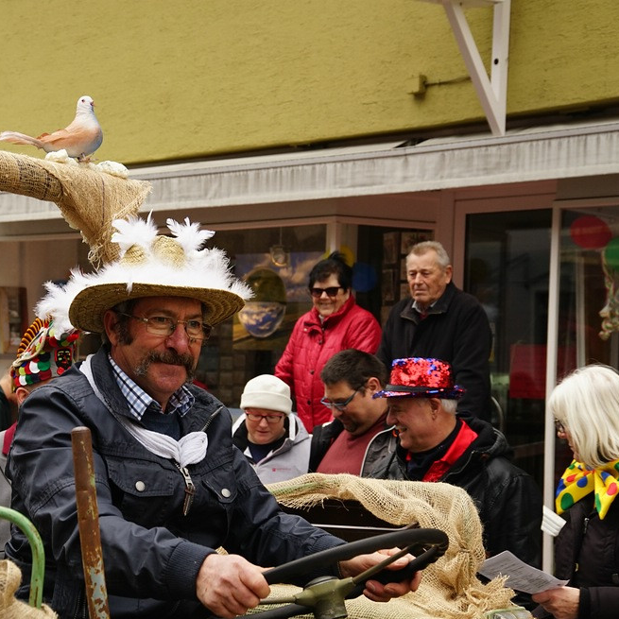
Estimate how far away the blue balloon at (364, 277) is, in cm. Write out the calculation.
Edges: (364, 262), (364, 292)
True span: about 20.4 cm
Span in pixels = 292 - 262 = 30 px
Focal length: about 1190 px
Distance = focal length * true span / span in pixels = 1190 * 20.4 / 30 = 809.2 cm
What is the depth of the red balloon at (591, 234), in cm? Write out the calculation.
Edges: (569, 232), (612, 233)
True span: about 24.5 cm
Span in pixels = sqrt((612 - 569)^2 + (233 - 232)^2) = 43 px
Distance = focal length * true span / span in pixels = 1190 * 24.5 / 43 = 678.0 cm
